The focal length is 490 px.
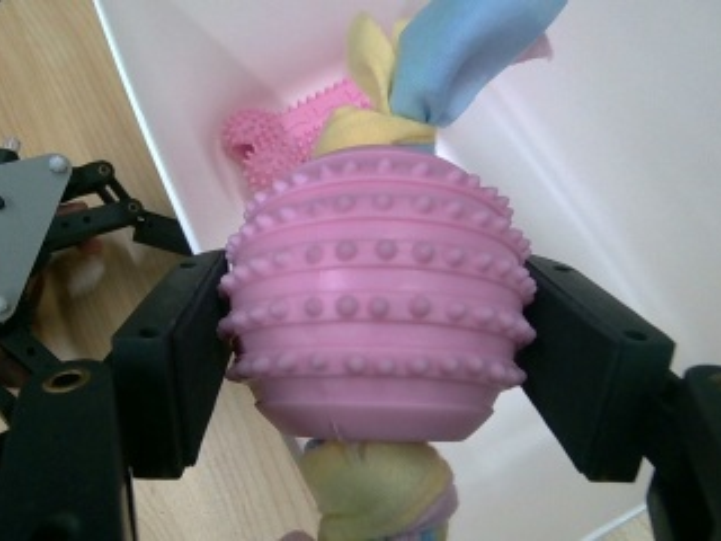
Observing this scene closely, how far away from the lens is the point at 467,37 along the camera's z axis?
8.7cm

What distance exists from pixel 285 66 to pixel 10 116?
0.194 meters

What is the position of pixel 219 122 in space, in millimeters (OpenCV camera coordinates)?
(-77, -80, 262)

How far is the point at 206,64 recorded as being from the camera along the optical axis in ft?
0.769

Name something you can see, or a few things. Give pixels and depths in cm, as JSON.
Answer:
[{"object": "pink ball", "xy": [377, 305], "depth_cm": 7.0}]

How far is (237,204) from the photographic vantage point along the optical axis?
0.846ft

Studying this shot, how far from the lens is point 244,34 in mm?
240

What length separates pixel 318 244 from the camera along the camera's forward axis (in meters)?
0.075

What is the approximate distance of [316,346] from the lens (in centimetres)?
7.2

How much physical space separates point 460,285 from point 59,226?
20.3cm

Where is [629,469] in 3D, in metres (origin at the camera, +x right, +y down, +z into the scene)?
(0.041, 0.030, 0.077)

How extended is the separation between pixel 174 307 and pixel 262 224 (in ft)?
0.064

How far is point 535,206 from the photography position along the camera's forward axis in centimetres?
26.9

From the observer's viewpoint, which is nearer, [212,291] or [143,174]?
[212,291]

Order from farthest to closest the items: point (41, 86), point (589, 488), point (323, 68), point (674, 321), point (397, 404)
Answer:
point (41, 86), point (323, 68), point (674, 321), point (589, 488), point (397, 404)

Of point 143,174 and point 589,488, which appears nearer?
point 589,488

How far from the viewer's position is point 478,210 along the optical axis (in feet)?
0.267
